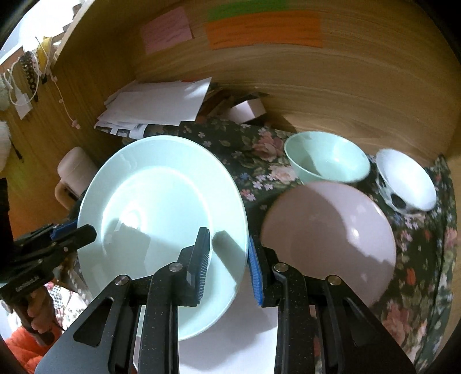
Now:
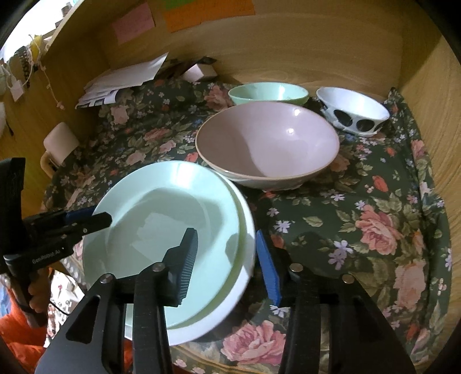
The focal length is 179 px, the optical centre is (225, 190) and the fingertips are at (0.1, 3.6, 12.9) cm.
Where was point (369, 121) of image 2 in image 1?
[419, 210]
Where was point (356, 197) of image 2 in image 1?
[389, 296]
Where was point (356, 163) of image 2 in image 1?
[398, 255]
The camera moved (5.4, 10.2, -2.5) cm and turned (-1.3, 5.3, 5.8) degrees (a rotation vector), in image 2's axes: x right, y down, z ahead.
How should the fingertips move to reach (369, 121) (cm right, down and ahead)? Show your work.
In image 1: (419, 210)
Lens distortion: too large to triangulate
Depth ≈ 18.8 cm
Right of the camera ≈ 21.8 cm
Down from the camera ≈ -10.5 cm
From the fingertips = (right, down, depth) - fingertips = (21.8, -10.5, 18.8) - (0.1, 3.6, 12.9) = (21.7, -14.1, 5.9) cm
Between the fingers? no
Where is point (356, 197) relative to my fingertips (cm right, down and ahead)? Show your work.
In image 1: (389, 296)
Lens distortion: too large to triangulate
Depth ≈ 16.5 cm
Right of the camera ≈ 15.1 cm
Down from the camera ≈ 0.8 cm
From the fingertips = (right, down, depth) - fingertips = (15.1, 0.8, 16.5) - (0.1, 3.6, 12.9) = (15.0, -2.8, 3.6) cm
Between the fingers? no
